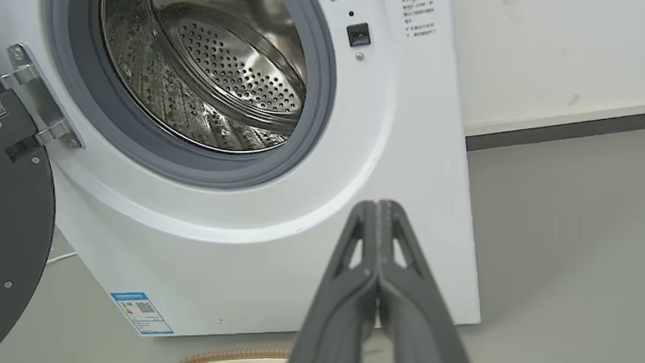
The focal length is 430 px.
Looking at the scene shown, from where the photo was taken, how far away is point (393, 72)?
0.448 m

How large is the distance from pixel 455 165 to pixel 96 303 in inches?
34.67

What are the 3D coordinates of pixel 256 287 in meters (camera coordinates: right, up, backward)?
(-0.102, -0.163, -0.671)

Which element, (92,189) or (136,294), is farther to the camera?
(136,294)

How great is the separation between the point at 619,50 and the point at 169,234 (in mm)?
998

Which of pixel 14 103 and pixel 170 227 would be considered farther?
pixel 170 227

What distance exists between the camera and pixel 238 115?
89.1 centimetres

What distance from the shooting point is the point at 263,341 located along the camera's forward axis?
74.5 centimetres

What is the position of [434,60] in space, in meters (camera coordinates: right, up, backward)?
(0.113, 0.123, -0.426)

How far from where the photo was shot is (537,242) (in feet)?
2.544

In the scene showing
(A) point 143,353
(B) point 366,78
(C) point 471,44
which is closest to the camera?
(B) point 366,78

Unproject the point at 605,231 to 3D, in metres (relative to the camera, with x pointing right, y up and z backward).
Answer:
(0.533, -0.094, -0.748)

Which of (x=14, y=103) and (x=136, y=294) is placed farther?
(x=136, y=294)

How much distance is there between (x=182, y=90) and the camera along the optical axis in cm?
88.2

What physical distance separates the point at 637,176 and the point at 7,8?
1.100 meters

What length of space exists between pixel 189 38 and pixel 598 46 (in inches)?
34.88

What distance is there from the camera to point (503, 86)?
996mm

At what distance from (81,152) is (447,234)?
504mm

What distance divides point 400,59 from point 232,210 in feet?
1.044

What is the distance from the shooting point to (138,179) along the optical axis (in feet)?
2.034

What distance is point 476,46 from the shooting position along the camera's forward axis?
0.962m

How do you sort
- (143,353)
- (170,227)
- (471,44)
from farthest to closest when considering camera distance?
(471,44), (143,353), (170,227)

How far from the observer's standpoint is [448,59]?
422mm
